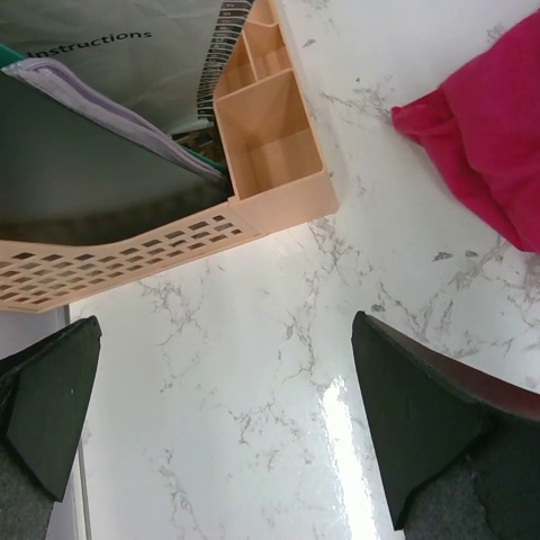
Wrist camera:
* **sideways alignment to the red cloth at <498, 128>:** right 7.6 inches
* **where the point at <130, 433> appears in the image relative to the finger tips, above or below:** below
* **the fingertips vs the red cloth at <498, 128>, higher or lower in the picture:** lower
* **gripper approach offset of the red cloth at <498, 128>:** 7.6 inches
